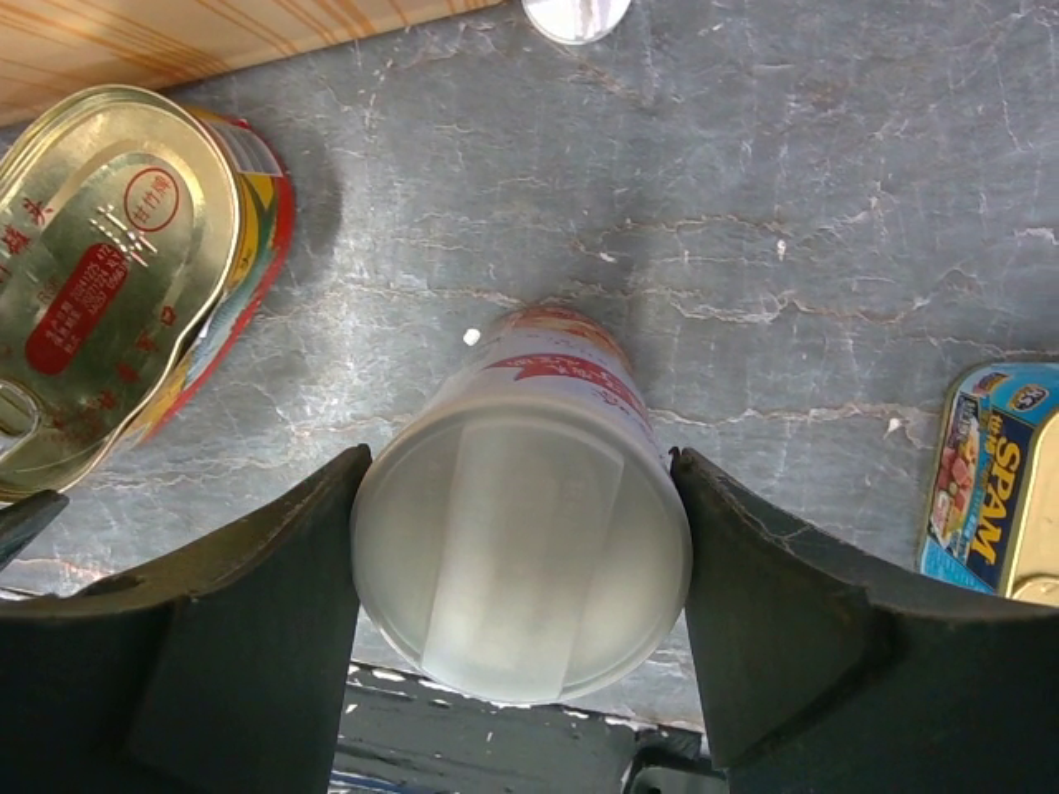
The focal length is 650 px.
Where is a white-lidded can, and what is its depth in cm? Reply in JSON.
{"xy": [523, 541], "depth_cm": 11.8}
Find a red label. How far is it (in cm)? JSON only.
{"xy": [83, 301], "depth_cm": 19.7}
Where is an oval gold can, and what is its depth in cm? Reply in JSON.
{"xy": [149, 207], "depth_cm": 18.7}
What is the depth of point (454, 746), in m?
0.285
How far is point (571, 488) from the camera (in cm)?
11.5
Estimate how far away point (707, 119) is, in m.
0.211
